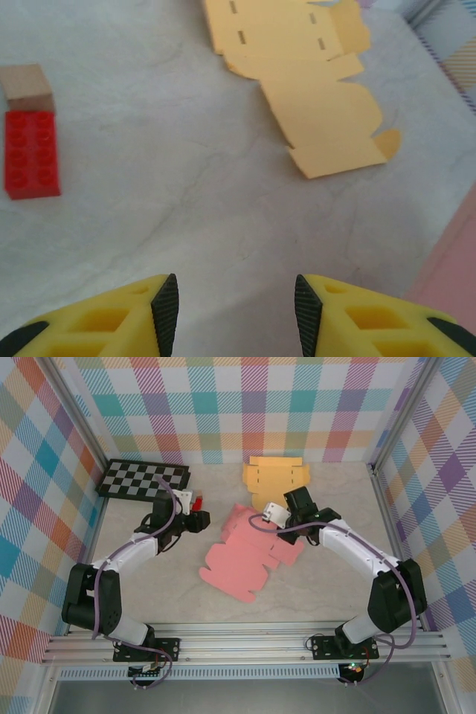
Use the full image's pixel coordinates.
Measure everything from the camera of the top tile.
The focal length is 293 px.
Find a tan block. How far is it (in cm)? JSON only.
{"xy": [27, 85], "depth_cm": 21.5}
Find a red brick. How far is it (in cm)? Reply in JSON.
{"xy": [31, 152], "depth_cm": 20.5}
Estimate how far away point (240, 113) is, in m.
0.328
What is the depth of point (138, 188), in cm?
24.5
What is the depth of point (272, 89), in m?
0.365
